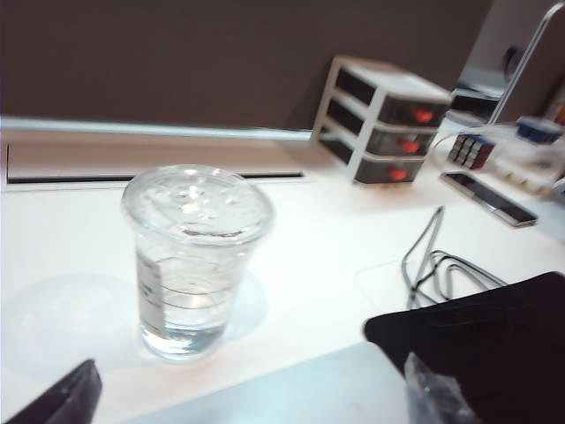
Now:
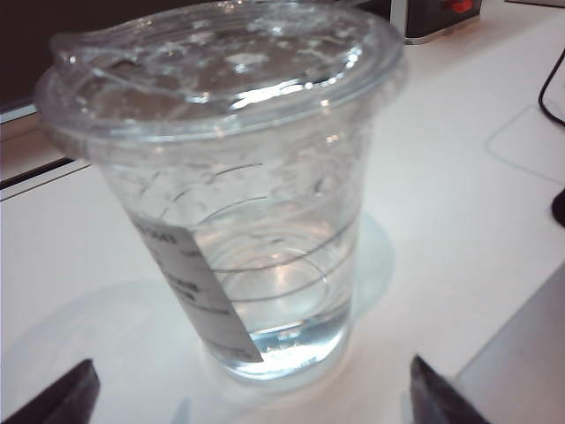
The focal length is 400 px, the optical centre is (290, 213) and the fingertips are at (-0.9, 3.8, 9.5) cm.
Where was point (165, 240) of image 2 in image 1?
[148, 266]
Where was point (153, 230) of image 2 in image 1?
[145, 260]
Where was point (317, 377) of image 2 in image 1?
[192, 360]
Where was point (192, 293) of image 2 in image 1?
[147, 292]
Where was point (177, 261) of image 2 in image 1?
[148, 276]
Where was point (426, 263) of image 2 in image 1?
[279, 324]
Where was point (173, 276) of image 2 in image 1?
[142, 281]
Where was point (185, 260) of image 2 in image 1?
[152, 277]
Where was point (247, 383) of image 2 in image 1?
[154, 351]
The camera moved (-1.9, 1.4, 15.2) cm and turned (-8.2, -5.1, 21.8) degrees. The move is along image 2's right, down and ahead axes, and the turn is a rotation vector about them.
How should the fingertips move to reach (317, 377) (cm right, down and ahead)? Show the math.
Match in image 1: (192, 360)
Lens distortion: small
With the camera's turn undone = (192, 360) rotated by (8.2, 5.1, -21.8) degrees = (279, 315)
Shift in y = 315 − 377 = -62 px
Pixels from centre = 315 − 213 = 102 px
Depth = (focal length × move down − pixels from centre × move ahead) ÷ shift = (400 × 1.4 − 102 × 15.2) ÷ (-62) = (560 − 1550.4) ÷ (-62) = -990.4 ÷ (-62) = 16.0 cm
Right of the camera = (x − centre x) × depth ÷ focal length = (317 − 290) × 16.0 ÷ 400 = 1.1 cm
Down from the camera = (y − centre y) × depth ÷ focal length = (377 − 213) × 16.0 ÷ 400 = 6.6 cm
From the fingertips = (right, down, depth) − fingertips = (1.1, 6.6, 16.0) − (-0.9, 3.8, 9.5) = (2.0, 2.8, 6.5) cm
Between the fingers? no
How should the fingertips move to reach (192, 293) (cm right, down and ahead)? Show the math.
Match in image 1: (147, 292)
Lens distortion: small, but the parallax is too slight for a reliable depth
Estimated depth ≈ 11.4 cm
Right of the camera = (x − centre x) × depth ÷ focal length = (192 − 290) × 11.4 ÷ 400 = -2.8 cm
Down from the camera = (y − centre y) × depth ÷ focal length = (293 − 213) × 11.4 ÷ 400 = 2.3 cm
From the fingertips = (right, down, depth) − fingertips = (-2.8, 2.3, 11.4) − (-0.9, 3.8, 9.5) = (-1.9, -1.5, 1.9) cm
Between the fingers? no
